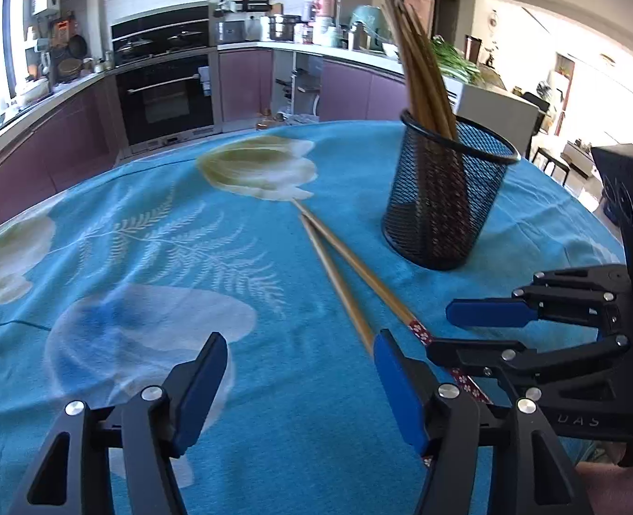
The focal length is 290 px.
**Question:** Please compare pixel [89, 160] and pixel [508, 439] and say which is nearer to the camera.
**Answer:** Pixel [508, 439]

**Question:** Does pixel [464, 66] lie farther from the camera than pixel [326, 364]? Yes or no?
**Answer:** Yes

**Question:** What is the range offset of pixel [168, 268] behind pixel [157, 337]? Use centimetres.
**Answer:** 3.8 centimeters

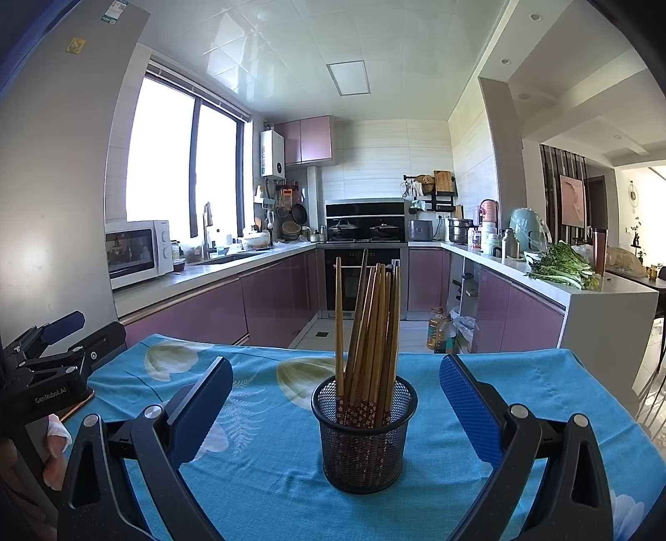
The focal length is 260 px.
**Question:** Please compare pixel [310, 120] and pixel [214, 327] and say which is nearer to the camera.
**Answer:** Pixel [214, 327]

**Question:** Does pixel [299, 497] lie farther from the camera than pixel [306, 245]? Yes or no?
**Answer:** No

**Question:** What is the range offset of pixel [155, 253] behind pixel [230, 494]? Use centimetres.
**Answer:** 69.0 centimeters

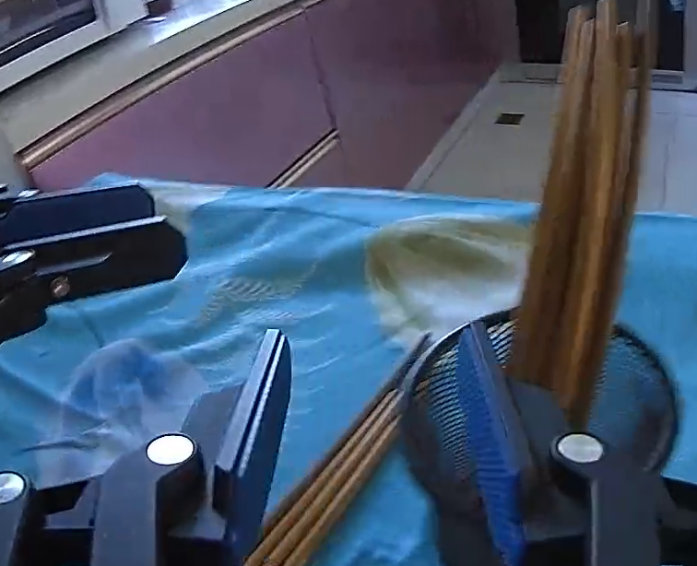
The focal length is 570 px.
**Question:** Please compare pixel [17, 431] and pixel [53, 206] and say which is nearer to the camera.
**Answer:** Pixel [53, 206]

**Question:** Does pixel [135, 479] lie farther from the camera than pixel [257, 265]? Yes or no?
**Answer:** No

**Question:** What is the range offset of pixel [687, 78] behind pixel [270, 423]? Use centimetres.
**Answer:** 187.2 centimeters

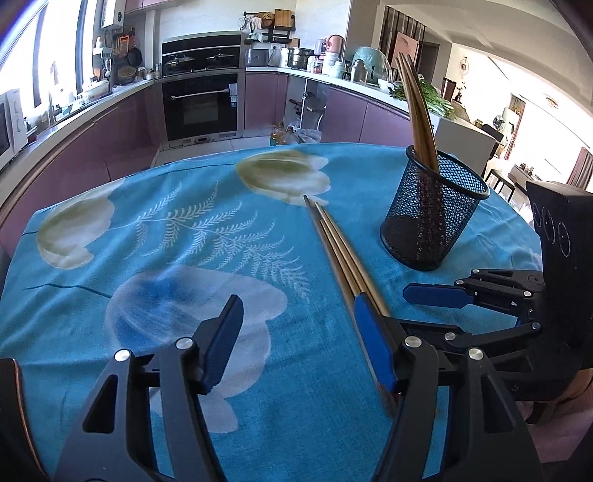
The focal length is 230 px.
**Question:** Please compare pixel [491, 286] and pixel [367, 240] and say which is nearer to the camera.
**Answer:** Pixel [491, 286]

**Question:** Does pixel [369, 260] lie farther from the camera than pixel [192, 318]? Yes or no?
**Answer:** Yes

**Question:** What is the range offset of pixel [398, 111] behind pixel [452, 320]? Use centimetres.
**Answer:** 59.8 centimeters

